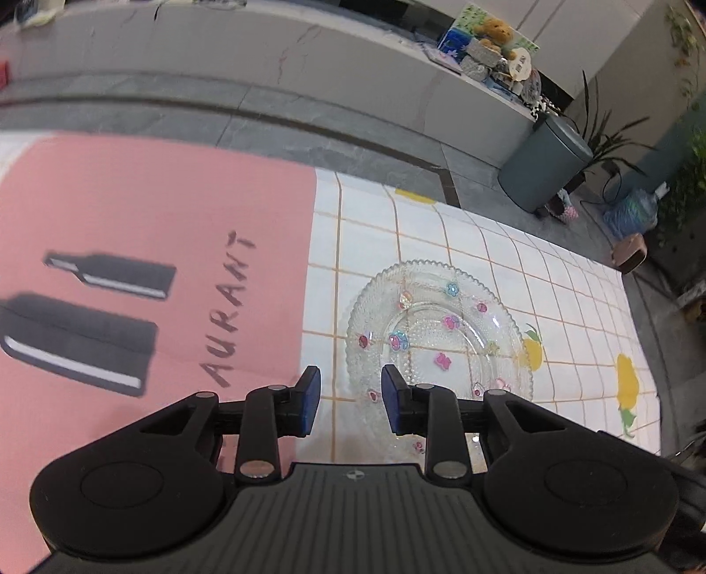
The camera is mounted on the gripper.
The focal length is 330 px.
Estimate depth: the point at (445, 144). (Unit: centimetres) Depth: 123.3 cm.
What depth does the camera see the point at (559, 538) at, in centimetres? I'd estimate 3.5 cm.
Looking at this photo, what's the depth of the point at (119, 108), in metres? Somewhere near 0.733 m.
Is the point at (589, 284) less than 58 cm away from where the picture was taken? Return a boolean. True
